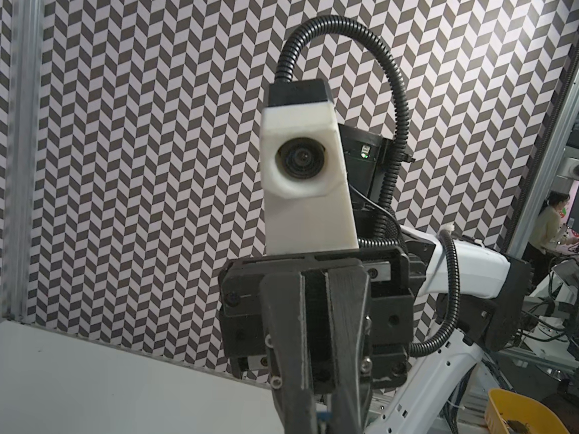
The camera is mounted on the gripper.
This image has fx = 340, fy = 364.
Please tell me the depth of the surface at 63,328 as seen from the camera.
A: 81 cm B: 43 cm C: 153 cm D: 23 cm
A
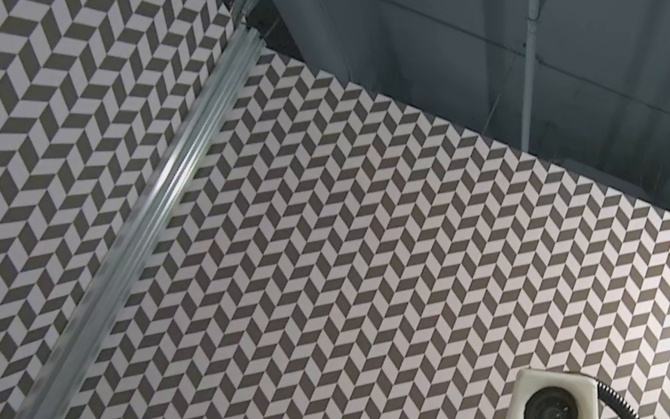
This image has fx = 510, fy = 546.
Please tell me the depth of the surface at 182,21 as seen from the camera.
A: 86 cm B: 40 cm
A
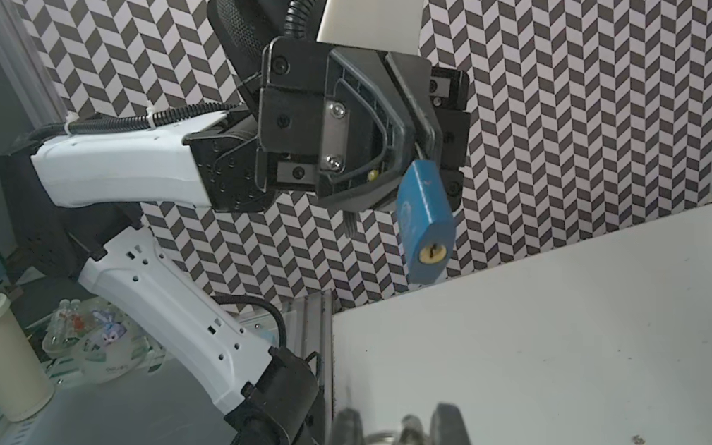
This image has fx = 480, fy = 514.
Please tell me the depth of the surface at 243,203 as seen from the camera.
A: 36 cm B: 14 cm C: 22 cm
A
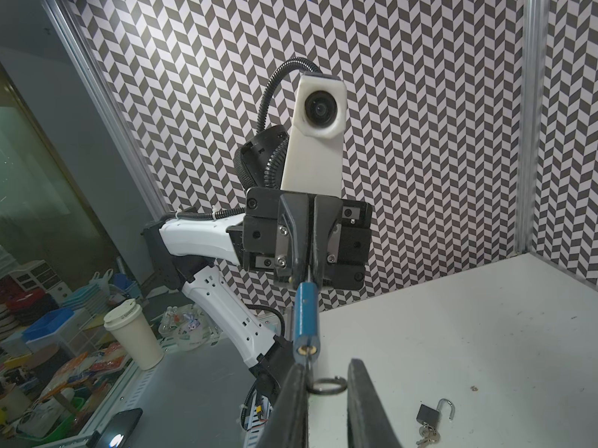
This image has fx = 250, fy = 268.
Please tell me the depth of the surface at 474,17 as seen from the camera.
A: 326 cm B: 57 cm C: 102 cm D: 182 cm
B
